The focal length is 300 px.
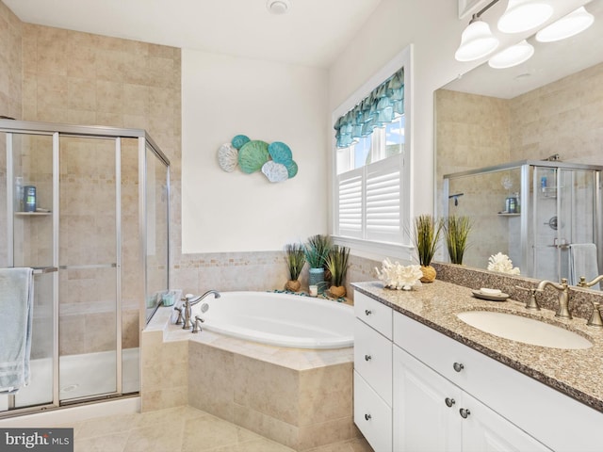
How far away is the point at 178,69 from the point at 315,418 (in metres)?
3.09

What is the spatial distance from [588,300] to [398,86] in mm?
1631

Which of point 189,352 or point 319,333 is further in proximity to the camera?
point 319,333

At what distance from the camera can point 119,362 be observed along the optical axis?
204cm

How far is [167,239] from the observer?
2.78 m

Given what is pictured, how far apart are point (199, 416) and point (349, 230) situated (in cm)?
187

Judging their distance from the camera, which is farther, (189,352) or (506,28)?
(189,352)

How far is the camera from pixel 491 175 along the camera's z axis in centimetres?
146

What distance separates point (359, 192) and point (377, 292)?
54.8 inches

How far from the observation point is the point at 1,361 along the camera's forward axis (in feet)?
5.64

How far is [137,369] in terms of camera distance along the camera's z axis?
6.84 feet

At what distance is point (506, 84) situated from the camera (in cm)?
139

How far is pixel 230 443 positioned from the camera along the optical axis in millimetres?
1684

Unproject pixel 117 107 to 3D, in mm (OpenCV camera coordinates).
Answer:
(-1659, -1065, 2723)

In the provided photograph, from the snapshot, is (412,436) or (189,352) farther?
(189,352)

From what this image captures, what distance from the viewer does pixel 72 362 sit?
7.04 feet

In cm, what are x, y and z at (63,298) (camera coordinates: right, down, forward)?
(-162, 50, 206)

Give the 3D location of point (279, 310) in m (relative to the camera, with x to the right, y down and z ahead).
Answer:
(-0.21, 0.79, 2.83)

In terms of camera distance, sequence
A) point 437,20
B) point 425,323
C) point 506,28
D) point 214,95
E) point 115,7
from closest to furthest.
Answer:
point 425,323 → point 506,28 → point 437,20 → point 115,7 → point 214,95

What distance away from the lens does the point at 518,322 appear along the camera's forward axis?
44.0 inches

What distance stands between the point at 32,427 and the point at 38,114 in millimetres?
2359

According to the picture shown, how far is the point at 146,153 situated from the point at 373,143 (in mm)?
1758

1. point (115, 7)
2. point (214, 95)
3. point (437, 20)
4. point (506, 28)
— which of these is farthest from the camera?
point (214, 95)
